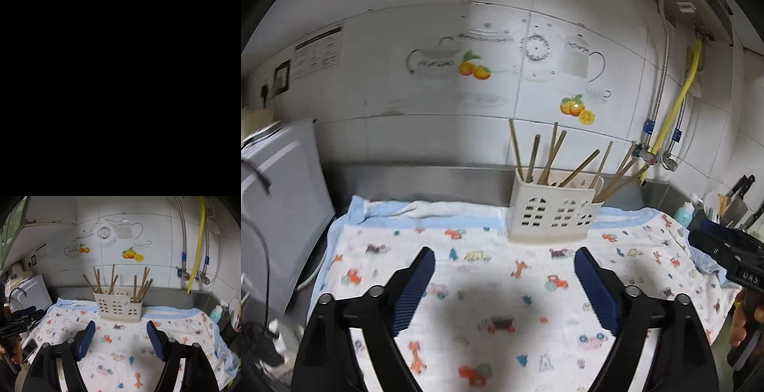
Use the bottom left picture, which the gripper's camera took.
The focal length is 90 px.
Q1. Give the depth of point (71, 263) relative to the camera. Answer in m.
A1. 0.450 m, roughly.

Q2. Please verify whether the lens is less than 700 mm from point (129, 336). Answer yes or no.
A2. yes

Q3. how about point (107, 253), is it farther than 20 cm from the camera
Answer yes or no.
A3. yes

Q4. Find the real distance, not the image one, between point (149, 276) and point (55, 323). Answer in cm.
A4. That's roughly 54.9 cm.

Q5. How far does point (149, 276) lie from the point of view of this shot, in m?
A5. 0.422 m.

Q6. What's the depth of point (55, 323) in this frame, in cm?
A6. Maybe 40.8 cm.

